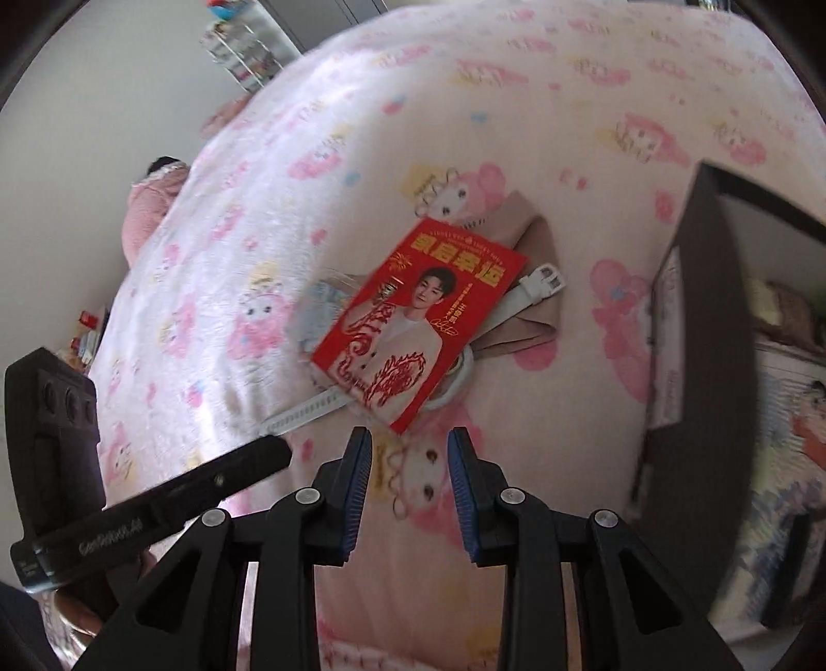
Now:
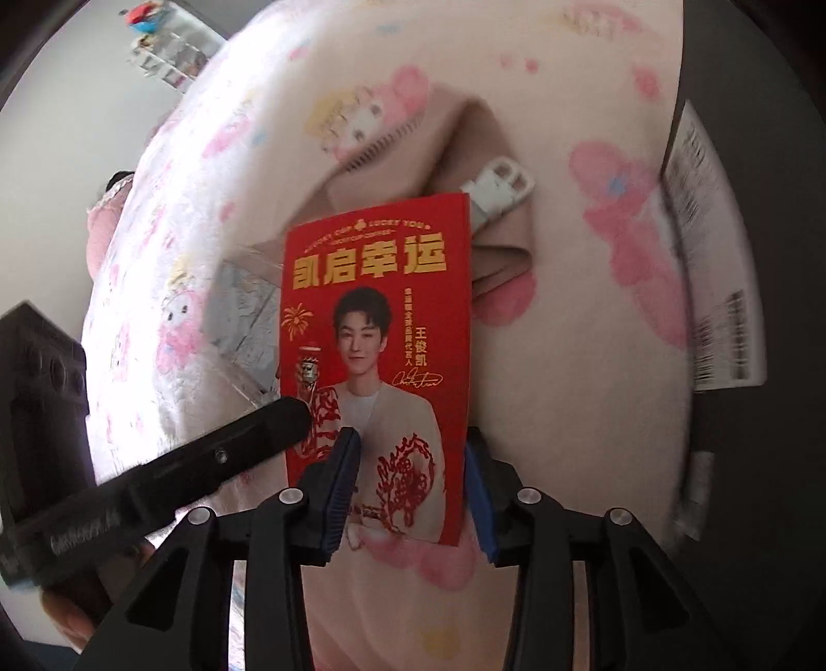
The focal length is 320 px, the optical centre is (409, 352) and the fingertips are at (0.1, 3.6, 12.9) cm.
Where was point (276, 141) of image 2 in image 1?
[369, 188]
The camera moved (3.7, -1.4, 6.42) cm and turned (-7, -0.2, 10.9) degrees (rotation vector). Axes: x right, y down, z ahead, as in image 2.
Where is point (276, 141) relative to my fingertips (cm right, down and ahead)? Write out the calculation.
Match in image 1: (369, 188)
Lens distortion: too large to triangulate
Estimated depth ≈ 19.5 cm
Right of the camera ≈ -10.5 cm
Down from the camera ≈ -16.6 cm
From the fingertips = (right, down, depth) − fingertips = (-10.5, -16.6, 19.5) − (0.1, 3.6, 12.9) = (-10.6, -20.2, 6.6) cm
Between the fingers? no
